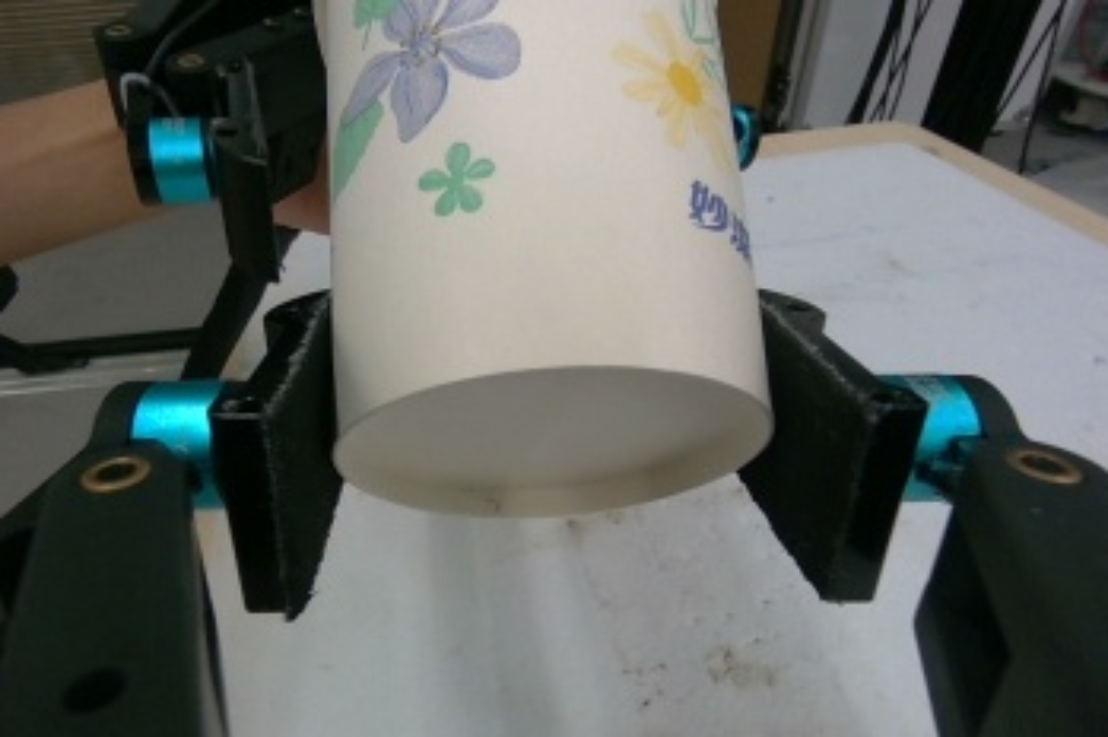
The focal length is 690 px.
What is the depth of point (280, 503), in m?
0.076
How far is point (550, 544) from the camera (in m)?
0.262
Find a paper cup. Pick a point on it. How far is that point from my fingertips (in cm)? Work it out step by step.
Where the fingertips would meet: pixel (536, 420), depth ≈ 11.2 cm
Paper cup: pixel (550, 335), depth ≈ 6.7 cm
Ahead = object depth − fingertip depth = 6.7 − 11.2 = -4.5 cm
Right of the fingertips ≈ -0.2 cm
Down from the fingertips ≈ -1.1 cm
Straight-line distance = √(ahead² + right² + down²) = √((-4.5)² + (-0.2)² + (-1.1)²) = 4.6 cm
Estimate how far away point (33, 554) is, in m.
0.059
